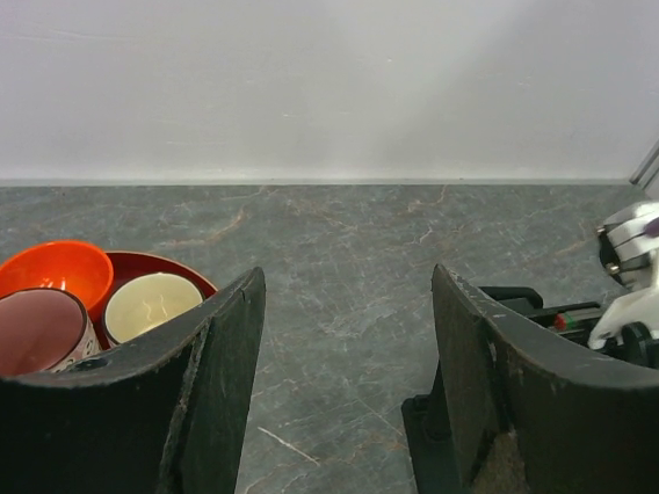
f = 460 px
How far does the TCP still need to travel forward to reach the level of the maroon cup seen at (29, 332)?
About 3.0 inches along the axis.

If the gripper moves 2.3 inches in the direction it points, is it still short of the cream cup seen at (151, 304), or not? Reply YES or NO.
YES

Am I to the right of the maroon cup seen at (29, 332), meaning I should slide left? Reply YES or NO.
YES

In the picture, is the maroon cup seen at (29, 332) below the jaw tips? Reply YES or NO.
YES.

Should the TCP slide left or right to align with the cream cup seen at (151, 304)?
From what I can see, left.

